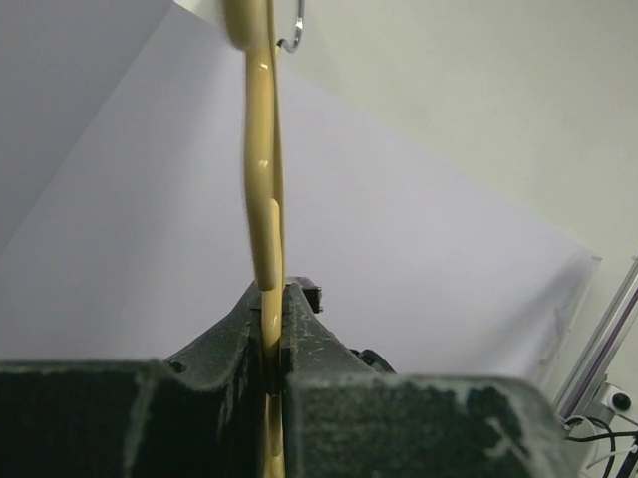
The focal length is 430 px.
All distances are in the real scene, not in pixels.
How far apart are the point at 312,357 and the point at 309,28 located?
967 mm

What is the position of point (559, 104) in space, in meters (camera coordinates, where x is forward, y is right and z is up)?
(0.914, 0.498, 0.280)

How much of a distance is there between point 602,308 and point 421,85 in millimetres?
565

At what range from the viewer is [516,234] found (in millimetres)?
819

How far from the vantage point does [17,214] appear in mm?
806

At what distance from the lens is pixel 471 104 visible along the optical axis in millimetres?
907

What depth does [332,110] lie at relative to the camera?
85.1cm

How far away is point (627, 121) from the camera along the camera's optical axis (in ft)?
2.983

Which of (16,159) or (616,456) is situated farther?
(16,159)

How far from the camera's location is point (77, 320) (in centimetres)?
78.9

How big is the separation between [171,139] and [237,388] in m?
0.846

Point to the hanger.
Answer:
(262, 179)

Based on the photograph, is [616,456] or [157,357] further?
[157,357]

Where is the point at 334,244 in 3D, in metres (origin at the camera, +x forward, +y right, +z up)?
(0.804, 0.028, -0.011)

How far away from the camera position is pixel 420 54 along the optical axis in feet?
3.035

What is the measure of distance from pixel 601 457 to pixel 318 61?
850 millimetres

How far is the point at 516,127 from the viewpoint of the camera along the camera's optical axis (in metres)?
0.901

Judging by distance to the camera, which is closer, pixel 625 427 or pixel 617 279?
pixel 625 427
